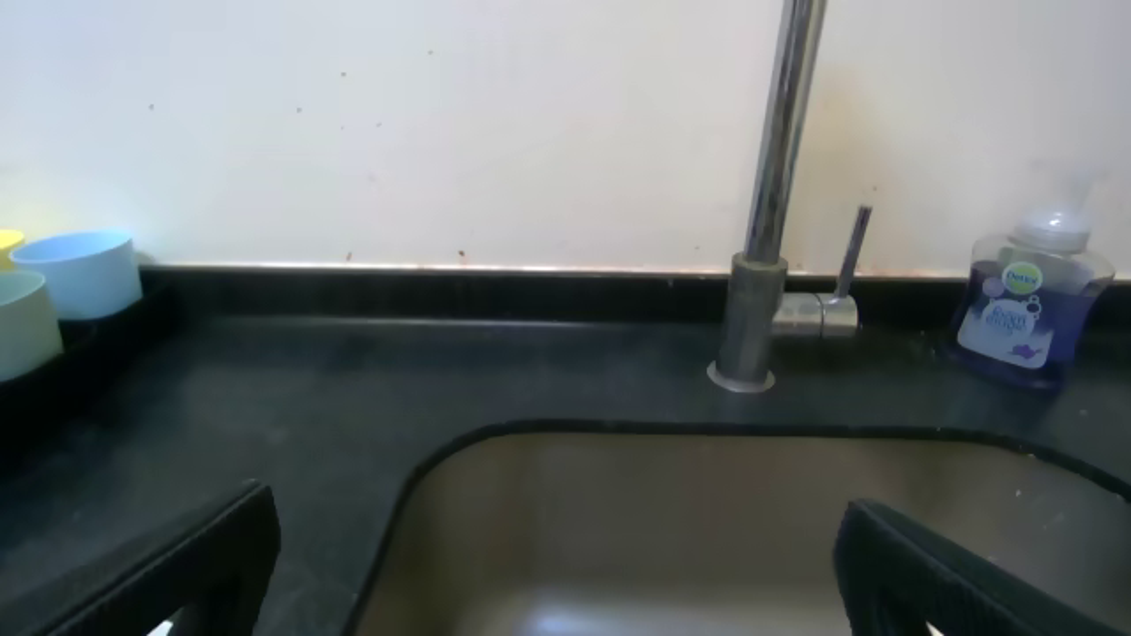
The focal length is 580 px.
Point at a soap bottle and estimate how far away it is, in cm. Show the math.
Location: (1038, 276)
Endpoints: (989, 374), (1067, 212)
Size in the image = sqrt((1067 - 989)**2 + (374 - 212)**2) = 180 px
Physical size ~ 12.9 cm
Distance from the camera = focal length * physical size / size in the image = 580 * 12.9 / 180 = 41.6 cm
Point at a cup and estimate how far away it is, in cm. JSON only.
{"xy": [83, 262], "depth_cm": 43.4}
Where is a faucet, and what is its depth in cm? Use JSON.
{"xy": [767, 311], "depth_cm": 40.7}
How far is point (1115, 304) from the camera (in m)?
0.505
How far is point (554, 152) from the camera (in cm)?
48.1
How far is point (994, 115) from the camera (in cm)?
46.1
